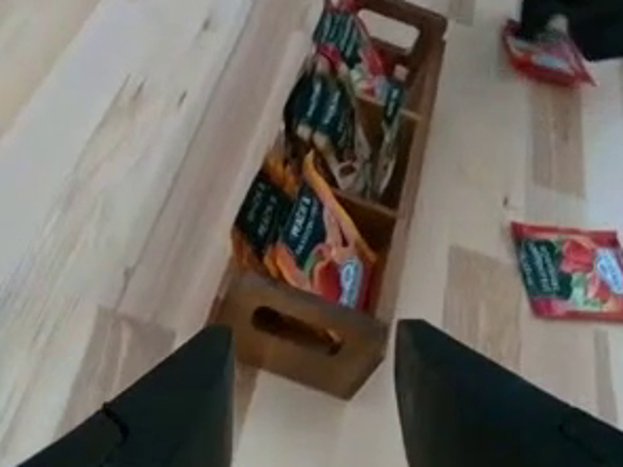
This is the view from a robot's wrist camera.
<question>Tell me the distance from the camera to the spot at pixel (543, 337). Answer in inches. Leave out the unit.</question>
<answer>15.4</answer>
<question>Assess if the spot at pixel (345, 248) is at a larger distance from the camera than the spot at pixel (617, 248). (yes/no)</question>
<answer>no</answer>
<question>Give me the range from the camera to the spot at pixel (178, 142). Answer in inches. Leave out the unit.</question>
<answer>15.8</answer>
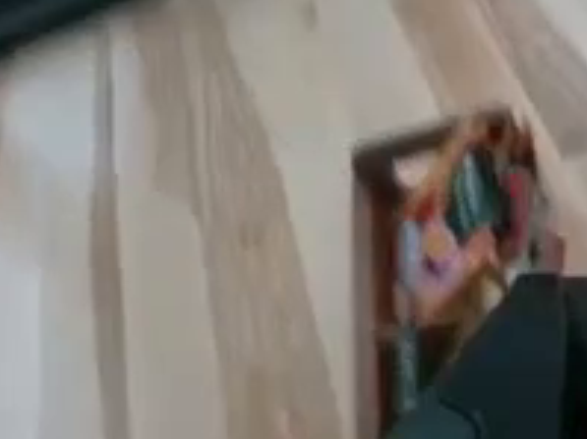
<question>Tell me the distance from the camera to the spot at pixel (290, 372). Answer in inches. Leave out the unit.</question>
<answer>16.6</answer>
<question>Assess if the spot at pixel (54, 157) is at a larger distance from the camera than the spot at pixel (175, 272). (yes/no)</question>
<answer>yes</answer>
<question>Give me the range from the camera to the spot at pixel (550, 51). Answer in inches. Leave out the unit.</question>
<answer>18.8</answer>
